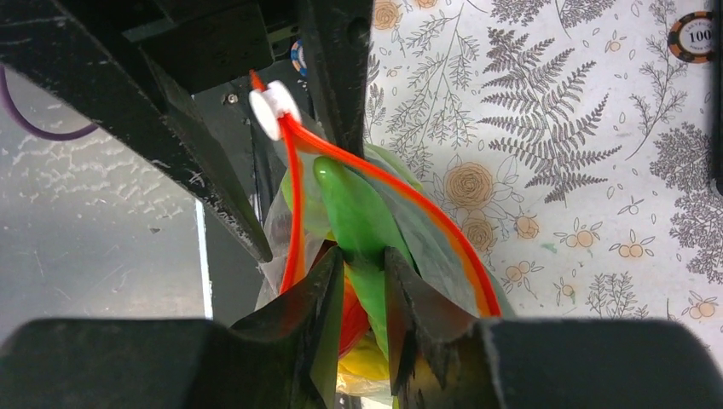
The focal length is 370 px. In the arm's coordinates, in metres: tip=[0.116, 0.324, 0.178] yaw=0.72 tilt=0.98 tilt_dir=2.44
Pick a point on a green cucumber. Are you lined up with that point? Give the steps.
Green cucumber: at (354, 213)
Spot straight below the gripper: (363, 253)
Gap right in the image ≈ 0.000 m
Gap up in the image ≈ 0.015 m
Image right, in the arm's axes = (cos(yaw), sin(yaw)) = (cos(0.72), sin(0.72)) = (0.752, 0.659)
Image up, in the arm's axes = (-sin(yaw), cos(yaw)) = (-0.659, 0.752)
Move = gap right × image right + gap up × image up = 0.000 × (0.752, 0.659) + 0.015 × (-0.659, 0.752) = (-0.010, 0.011) m
New position = tip + move = (0.116, 0.324) + (-0.010, 0.011) = (0.106, 0.335) m
Distance to move = √((-0.010)² + 0.011²) = 0.015 m
Lined up (within 0.02 m)? 0.015 < 0.02, so yes
